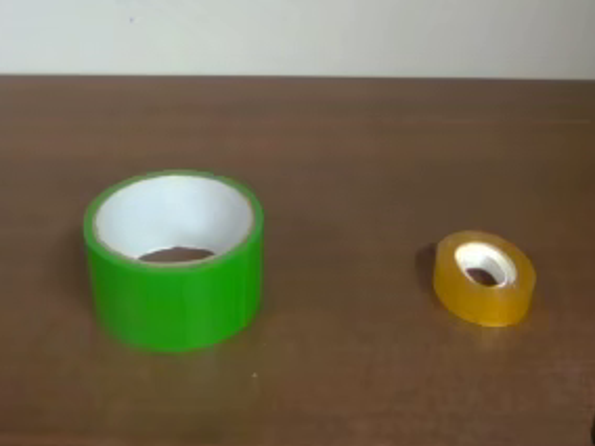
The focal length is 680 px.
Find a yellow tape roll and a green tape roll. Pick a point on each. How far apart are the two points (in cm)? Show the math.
Yellow tape roll: pixel (482, 266), depth ≈ 38.3 cm
Green tape roll: pixel (170, 306), depth ≈ 31.7 cm
Gap in the image plane ≈ 16.6 cm
Depth gap = 38.3 - 31.7 = 6.6 cm
Total distance = sqrt(gap in the image plane^2 + depth gap^2) = sqrt(16.6^2 + 6.6^2) = 17.9 cm
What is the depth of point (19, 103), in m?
0.57
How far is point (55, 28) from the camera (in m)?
0.61
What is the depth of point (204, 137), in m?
0.53
